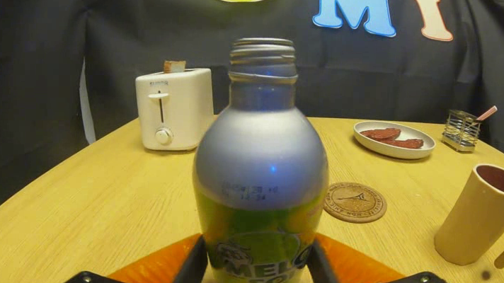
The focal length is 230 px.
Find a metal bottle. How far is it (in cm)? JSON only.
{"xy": [259, 175], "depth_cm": 8.3}
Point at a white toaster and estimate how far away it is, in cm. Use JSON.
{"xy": [174, 93], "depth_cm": 34.7}
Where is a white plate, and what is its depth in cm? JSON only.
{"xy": [388, 150], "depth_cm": 37.5}
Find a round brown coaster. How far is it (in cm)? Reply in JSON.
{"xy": [353, 203], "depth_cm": 25.6}
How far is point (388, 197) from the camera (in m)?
0.270
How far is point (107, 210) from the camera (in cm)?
23.5
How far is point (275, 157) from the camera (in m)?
0.084
